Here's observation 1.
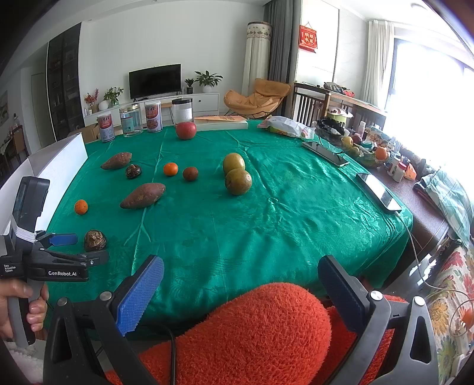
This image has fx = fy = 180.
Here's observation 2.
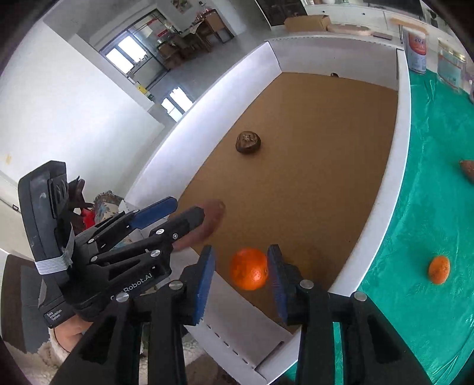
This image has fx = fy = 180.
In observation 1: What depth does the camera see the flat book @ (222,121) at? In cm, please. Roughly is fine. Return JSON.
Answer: {"estimate_cm": 64}
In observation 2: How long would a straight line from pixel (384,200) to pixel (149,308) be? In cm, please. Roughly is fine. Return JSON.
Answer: {"estimate_cm": 14}
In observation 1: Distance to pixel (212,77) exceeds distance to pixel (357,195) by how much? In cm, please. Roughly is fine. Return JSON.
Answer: {"estimate_cm": 205}
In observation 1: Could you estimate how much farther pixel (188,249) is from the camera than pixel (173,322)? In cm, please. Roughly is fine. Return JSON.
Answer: {"estimate_cm": 6}
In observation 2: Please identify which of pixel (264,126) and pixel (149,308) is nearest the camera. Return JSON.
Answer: {"estimate": "pixel (149,308)"}
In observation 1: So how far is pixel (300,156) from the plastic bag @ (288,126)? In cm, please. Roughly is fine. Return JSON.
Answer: {"estimate_cm": 18}
